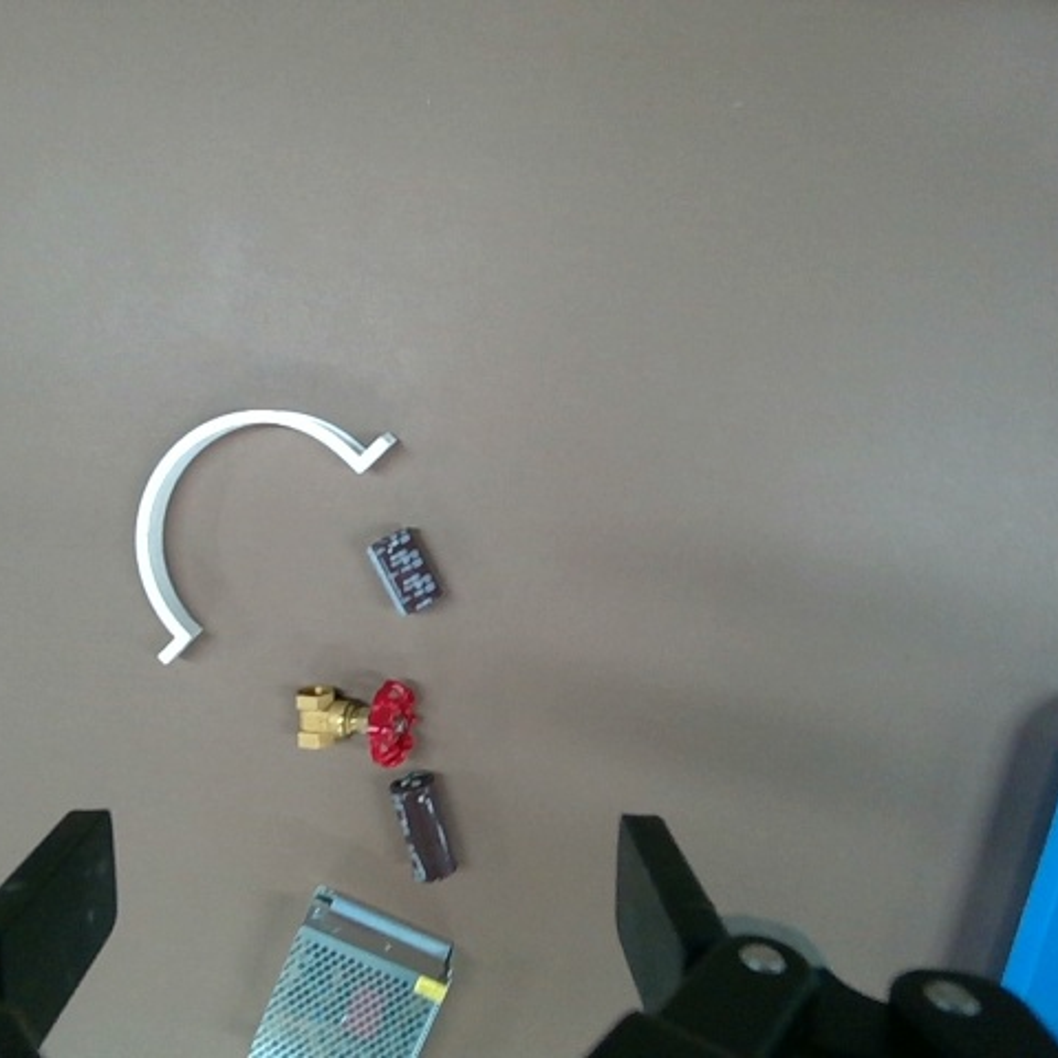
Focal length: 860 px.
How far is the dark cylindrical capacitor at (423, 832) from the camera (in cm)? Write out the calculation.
True size ≈ 6.6 cm
Endpoints: (410, 775), (435, 880)
Size in the image = √((435 − 410)² + (880 − 775)²) = 108 px
Depth = focal length × true size ÷ size in the image = 860 × 6.6 ÷ 108 = 52.6 cm
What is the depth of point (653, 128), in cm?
48.8
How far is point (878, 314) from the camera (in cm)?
48.7
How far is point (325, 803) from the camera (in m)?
0.557
